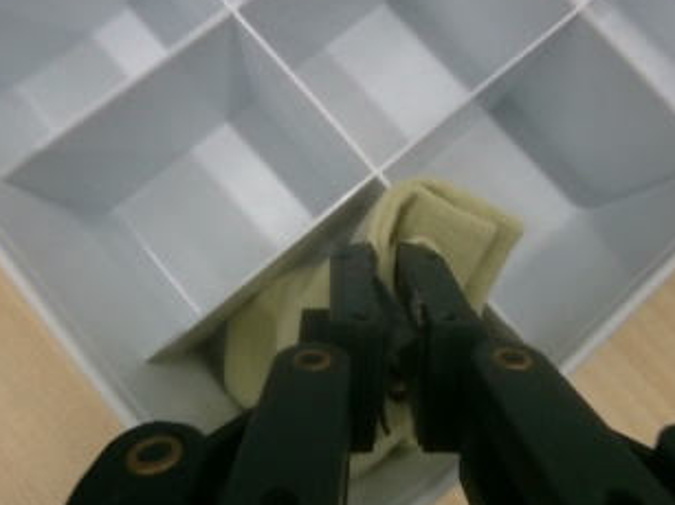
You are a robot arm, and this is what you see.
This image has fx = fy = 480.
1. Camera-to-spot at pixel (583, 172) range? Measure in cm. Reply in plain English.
Roughly 18.4 cm.
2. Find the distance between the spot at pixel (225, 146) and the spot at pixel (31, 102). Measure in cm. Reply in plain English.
Looks like 7.7 cm.
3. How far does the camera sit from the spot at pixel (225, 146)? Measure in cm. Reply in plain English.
18.4 cm from the camera.
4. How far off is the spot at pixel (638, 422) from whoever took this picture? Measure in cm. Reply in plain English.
That's 18.0 cm.
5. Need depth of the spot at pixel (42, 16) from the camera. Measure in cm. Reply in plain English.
Estimated at 16.8 cm.
